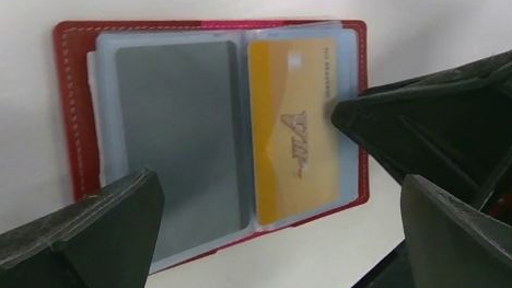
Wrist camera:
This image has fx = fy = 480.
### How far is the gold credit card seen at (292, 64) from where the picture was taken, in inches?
8.8in

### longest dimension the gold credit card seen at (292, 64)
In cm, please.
8.5cm

